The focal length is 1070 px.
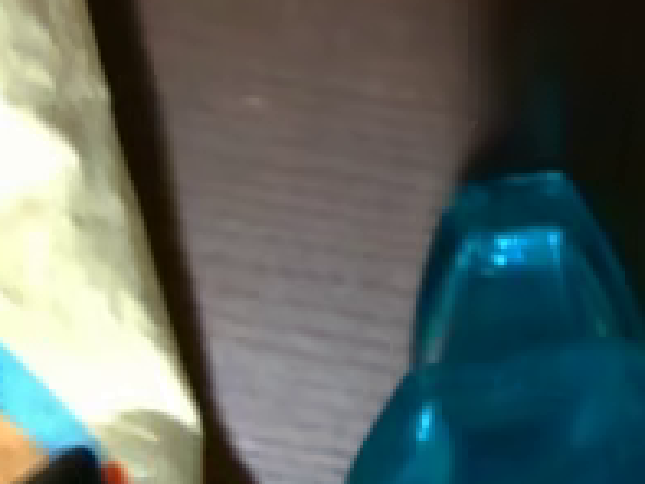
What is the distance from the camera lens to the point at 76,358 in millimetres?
188

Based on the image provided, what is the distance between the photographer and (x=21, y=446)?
0.190 metres

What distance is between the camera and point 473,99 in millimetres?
189

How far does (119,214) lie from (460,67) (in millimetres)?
64

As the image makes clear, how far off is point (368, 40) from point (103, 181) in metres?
0.052

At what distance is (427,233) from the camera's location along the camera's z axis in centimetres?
19.5

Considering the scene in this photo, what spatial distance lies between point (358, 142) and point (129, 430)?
6.4 cm

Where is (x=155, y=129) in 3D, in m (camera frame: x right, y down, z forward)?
(-0.030, -0.021, 0.199)

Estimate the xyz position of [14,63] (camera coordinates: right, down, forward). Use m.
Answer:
(-0.048, -0.029, 0.174)

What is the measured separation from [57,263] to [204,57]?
4.5 centimetres

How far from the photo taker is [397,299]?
19.9cm

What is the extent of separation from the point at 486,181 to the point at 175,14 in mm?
64

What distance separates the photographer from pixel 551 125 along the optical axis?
188 mm

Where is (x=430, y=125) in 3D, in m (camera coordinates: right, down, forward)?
(0.020, -0.021, 0.191)

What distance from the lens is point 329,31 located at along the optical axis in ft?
0.627

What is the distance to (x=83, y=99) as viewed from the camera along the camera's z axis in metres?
0.182

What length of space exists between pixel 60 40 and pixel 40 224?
30 mm

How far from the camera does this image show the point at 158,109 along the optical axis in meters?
0.198
